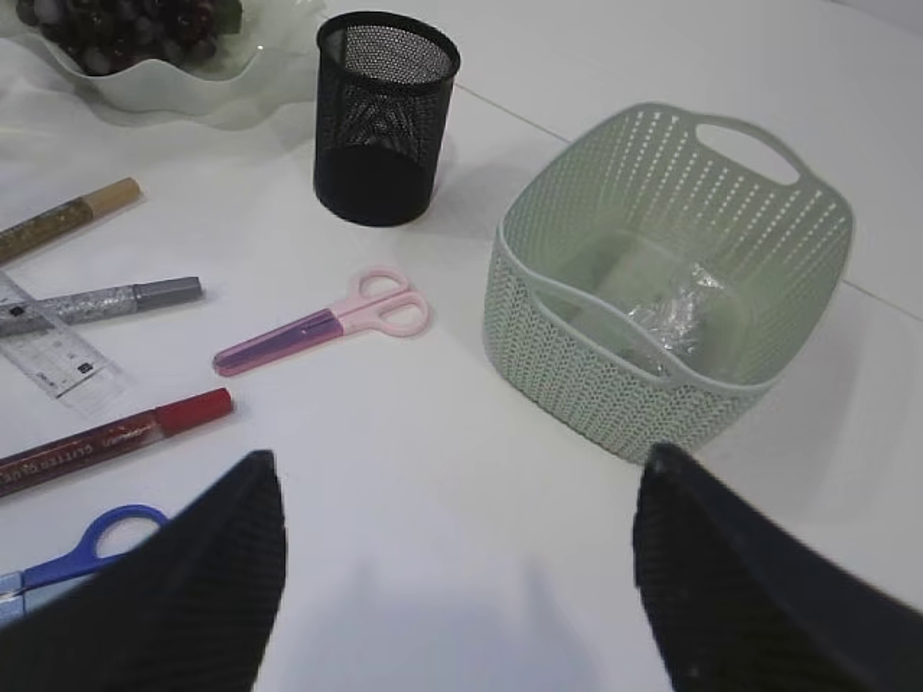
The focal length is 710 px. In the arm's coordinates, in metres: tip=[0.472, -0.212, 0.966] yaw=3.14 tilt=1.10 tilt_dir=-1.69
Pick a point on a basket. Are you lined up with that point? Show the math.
Basket: pixel (579, 345)
Where the gripper would land if it went straight down: below the picture
Error right in the picture ≈ 0.091 m
Error up in the picture ≈ 0.132 m
Picture right, in the arm's axes = (cos(yaw), sin(yaw)) = (cos(3.14), sin(3.14)) = (-1.000, 0.002)
Picture up, in the arm's axes = (-sin(yaw), cos(yaw)) = (-0.002, -1.000)
Move = error right × picture right + error up × picture up = 0.091 × (-1.000, 0.002) + 0.132 × (-0.002, -1.000) = (-0.091, -0.132) m
Goal = tip + move = (0.472, -0.212) + (-0.091, -0.132) = (0.381, -0.344) m
Length of the move = √((-0.091)² + (-0.132)²) = 0.160 m
Lined up (within 0.02 m)? 0.160 ≥ 0.02, so no
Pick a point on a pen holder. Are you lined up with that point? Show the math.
Pen holder: pixel (382, 116)
Where the gripper would land if it went straight down: below the picture
Error right in the picture ≈ -0.005 m
Error up in the picture ≈ 0.280 m
Picture right, in the arm's axes = (cos(yaw), sin(yaw)) = (cos(3.14), sin(3.14)) = (-1.000, 0.002)
Picture up, in the arm's axes = (-sin(yaw), cos(yaw)) = (-0.002, -1.000)
Move = error right × picture right + error up × picture up = -0.005 × (-1.000, 0.002) + 0.280 × (-0.002, -1.000) = (0.004, -0.280) m
Goal = tip + move = (0.472, -0.212) + (0.004, -0.280) = (0.476, -0.492) m
Length of the move = √(0.004² + (-0.280)²) = 0.280 m
Lined up (within 0.02 m)? 0.280 ≥ 0.02, so no
